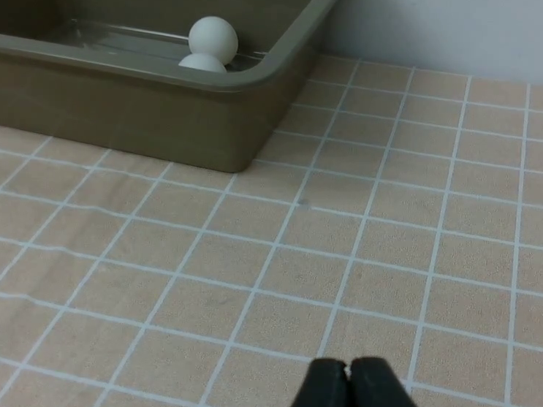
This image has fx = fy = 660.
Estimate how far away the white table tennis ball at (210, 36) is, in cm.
52.8
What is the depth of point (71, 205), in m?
0.433
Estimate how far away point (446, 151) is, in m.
0.487
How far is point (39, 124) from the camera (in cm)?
48.0
